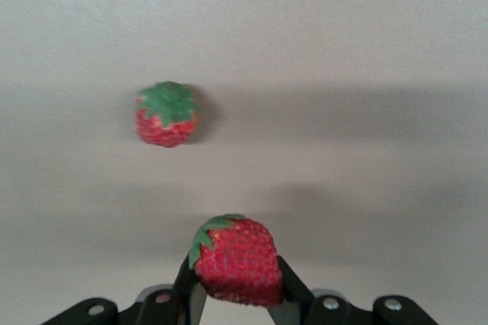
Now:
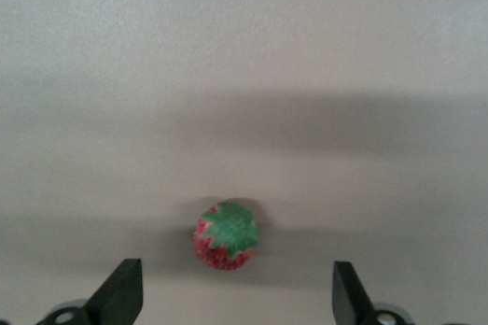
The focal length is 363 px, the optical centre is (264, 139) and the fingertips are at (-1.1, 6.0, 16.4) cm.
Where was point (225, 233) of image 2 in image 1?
[157, 103]
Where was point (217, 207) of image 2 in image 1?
[154, 85]
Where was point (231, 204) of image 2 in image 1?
[167, 81]
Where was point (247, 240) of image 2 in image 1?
[182, 112]
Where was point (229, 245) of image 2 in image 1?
[162, 115]
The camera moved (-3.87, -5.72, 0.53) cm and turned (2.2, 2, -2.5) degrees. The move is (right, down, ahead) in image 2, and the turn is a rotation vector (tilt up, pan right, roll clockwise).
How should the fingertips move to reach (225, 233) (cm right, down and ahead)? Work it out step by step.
Same point in image 1: (157, 103)
Lens distortion: small
With the camera's turn undone = (157, 103) rotated by (-2.2, -2, 2.5) degrees = (145, 112)
Shift in y = 112 - 233 = -121 px
Pixels from centre = 112 - 139 = -27 px
Depth = (focal length * move down - pixels from centre * move ahead) / shift = (363 * (-5.72) - (-27) * 0.53) / (-121) = (-2076.36 - (-14.31)) / (-121) = -2062.05 / (-121) = 17.0 cm
Right of the camera = (x - centre x) * depth / focal length = (225 - 264) * 17.0 / 363 = -1.8 cm
Down from the camera = (y - centre y) * depth / focal length = (233 - 139) * 17.0 / 363 = 4.4 cm
Offset = (right, down, depth) - fingertips = (-1.8, 4.4, 17.0) - (-1.1, 6.0, 16.4) = (-0.7, -1.6, 0.6) cm
Between the fingers? maybe
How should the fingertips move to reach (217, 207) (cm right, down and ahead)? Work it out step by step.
Same point in image 1: (154, 85)
Lens distortion: small
With the camera's turn undone = (154, 85) rotated by (-2.2, -2, 2.5) degrees = (143, 94)
Shift in y = 94 - 207 = -113 px
Pixels from centre = 94 - 139 = -45 px
Depth = (focal length * move down - pixels from centre * move ahead) / shift = (363 * (-5.72) - (-45) * 0.53) / (-113) = (-2076.36 - (-23.85)) / (-113) = -2052.51 / (-113) = 18.2 cm
Right of the camera = (x - centre x) * depth / focal length = (217 - 264) * 18.2 / 363 = -2.4 cm
Down from the camera = (y - centre y) * depth / focal length = (207 - 139) * 18.2 / 363 = 3.4 cm
Offset = (right, down, depth) - fingertips = (-2.4, 3.4, 18.2) - (-1.1, 6.0, 16.4) = (-1.3, -2.6, 1.8) cm
Between the fingers? no
